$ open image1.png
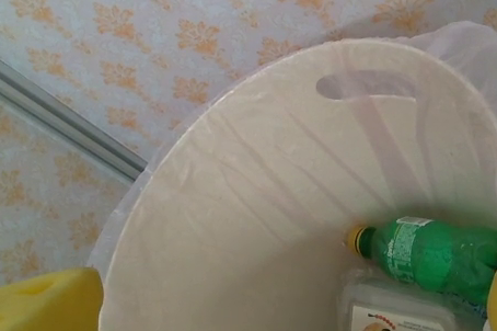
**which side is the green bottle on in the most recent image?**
Right.

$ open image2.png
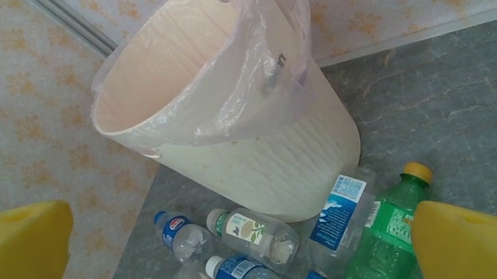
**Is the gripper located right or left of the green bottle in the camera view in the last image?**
Left.

